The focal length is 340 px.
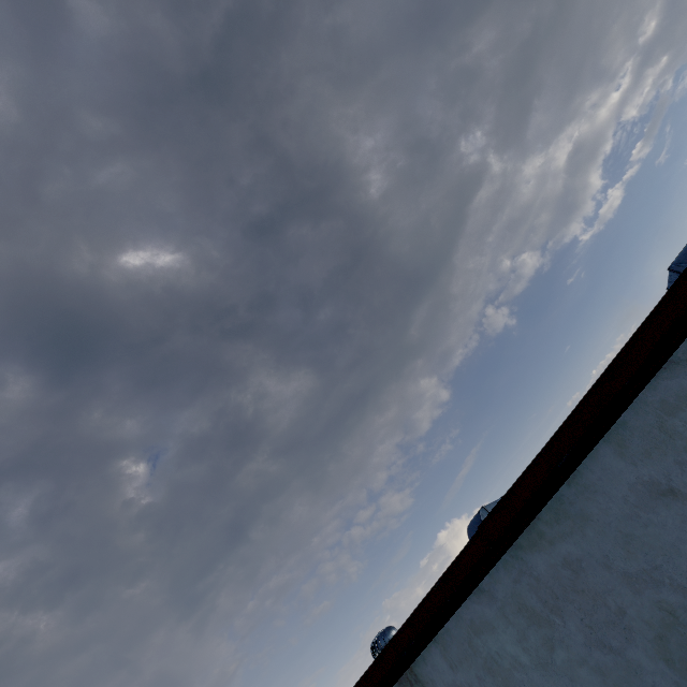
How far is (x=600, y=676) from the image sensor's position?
2523mm

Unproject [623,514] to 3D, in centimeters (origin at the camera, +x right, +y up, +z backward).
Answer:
(210, -129, -258)

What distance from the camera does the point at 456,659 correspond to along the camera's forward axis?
126 inches

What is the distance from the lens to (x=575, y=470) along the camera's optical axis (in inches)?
111

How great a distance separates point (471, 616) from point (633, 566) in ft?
4.76

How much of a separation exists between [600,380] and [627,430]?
0.41 metres

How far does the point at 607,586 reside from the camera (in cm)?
258

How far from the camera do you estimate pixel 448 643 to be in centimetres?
326

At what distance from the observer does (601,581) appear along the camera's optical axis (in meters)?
2.60

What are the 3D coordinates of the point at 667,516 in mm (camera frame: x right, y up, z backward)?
(2282, -1222, -2422)

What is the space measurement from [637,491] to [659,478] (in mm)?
175

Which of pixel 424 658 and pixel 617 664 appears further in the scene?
pixel 424 658

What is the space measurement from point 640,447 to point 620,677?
163cm

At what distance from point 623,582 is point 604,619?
12.7 inches

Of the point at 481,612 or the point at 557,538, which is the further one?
the point at 481,612

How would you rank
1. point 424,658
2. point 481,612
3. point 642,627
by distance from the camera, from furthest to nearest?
point 424,658
point 481,612
point 642,627

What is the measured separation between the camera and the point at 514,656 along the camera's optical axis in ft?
9.49

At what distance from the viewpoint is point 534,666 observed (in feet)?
9.17

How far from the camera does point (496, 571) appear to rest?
308 centimetres

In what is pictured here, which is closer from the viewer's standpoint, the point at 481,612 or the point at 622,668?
the point at 622,668

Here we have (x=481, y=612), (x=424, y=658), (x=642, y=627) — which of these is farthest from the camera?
(x=424, y=658)

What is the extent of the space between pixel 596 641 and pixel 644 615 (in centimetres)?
41

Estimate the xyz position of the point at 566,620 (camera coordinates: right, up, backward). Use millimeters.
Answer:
(1753, -2184, -2703)
